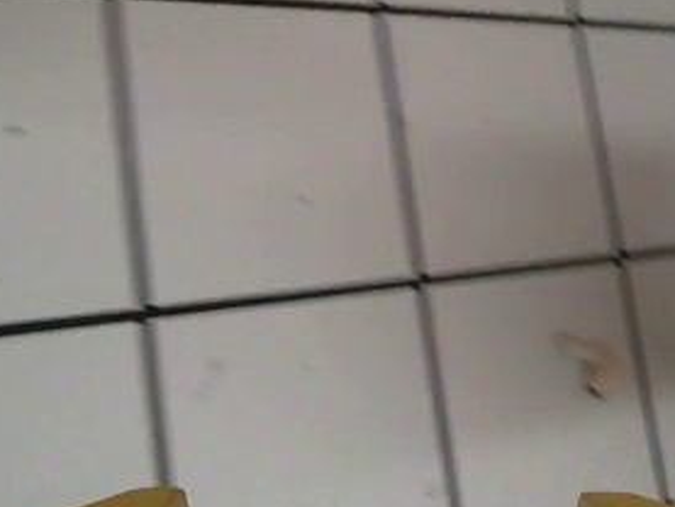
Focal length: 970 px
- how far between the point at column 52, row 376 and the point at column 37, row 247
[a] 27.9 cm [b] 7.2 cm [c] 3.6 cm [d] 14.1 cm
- c
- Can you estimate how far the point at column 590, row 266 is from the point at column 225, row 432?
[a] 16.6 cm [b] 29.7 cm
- a
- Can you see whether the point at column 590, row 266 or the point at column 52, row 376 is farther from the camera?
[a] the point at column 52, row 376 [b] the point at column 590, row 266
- b
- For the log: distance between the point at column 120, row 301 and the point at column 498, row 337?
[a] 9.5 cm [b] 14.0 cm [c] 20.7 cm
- b
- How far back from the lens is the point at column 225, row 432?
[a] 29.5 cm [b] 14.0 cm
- a
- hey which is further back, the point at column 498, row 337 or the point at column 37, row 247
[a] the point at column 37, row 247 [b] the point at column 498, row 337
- b
